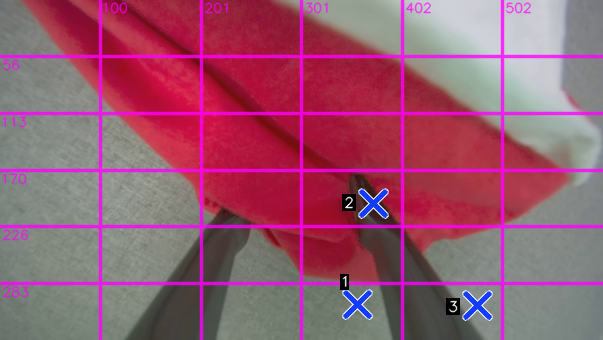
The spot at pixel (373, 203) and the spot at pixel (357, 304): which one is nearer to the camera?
The spot at pixel (373, 203).

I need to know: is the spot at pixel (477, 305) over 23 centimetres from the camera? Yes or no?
No.

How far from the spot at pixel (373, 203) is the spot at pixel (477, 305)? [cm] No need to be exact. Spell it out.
Thirteen centimetres.

